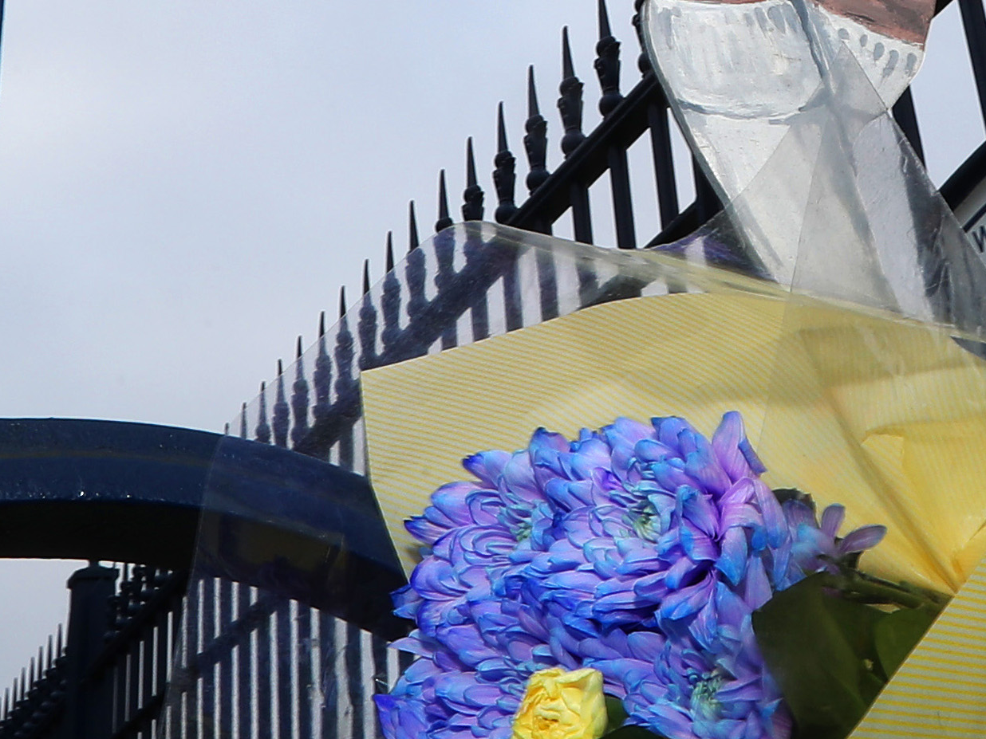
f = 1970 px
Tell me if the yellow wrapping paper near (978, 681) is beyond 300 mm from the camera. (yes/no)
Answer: Yes
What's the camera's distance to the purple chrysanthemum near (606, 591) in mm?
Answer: 664
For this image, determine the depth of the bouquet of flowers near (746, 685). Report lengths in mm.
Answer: 650
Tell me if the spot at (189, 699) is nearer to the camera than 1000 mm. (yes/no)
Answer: Yes
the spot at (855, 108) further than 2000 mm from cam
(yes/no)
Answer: No
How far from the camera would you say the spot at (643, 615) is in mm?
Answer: 665
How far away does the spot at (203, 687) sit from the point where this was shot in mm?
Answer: 719
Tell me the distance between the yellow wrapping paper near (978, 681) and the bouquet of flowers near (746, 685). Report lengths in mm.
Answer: 82
